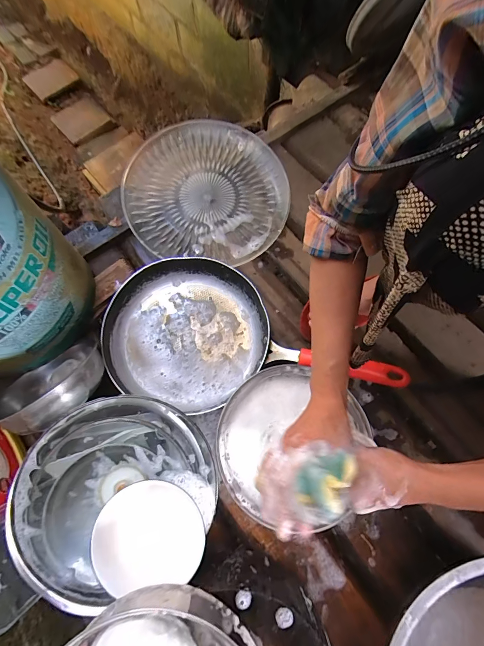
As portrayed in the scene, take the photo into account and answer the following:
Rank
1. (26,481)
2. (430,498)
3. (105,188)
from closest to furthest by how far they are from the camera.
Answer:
(430,498) → (26,481) → (105,188)

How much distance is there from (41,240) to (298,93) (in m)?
0.713

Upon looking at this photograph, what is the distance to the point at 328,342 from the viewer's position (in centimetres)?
36.0

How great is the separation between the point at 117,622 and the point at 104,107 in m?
2.723

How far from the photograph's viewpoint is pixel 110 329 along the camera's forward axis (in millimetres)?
554

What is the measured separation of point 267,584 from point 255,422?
20.2 cm

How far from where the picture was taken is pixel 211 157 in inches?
26.70

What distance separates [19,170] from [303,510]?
1.976 m

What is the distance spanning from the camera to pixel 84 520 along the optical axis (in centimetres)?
39.9

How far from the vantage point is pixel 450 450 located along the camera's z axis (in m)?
0.525

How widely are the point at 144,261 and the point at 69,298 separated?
7.13 inches

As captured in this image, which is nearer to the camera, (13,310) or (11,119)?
(13,310)

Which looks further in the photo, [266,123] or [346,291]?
[266,123]

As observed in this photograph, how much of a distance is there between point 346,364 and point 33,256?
42.4cm

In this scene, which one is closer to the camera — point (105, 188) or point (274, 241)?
point (274, 241)

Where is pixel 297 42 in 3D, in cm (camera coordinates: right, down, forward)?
(18.4, -93.6, 103.2)

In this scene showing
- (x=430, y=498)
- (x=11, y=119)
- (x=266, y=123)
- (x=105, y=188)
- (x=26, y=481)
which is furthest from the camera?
(x=11, y=119)

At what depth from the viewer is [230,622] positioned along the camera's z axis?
1.053 feet

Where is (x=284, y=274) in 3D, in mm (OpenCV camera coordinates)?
(86, -99, 633)

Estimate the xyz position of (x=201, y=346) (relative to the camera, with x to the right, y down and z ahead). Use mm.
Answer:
(-75, 43, 572)

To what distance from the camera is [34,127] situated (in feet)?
6.491

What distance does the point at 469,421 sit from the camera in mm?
537

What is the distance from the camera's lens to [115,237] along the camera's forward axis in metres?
0.635
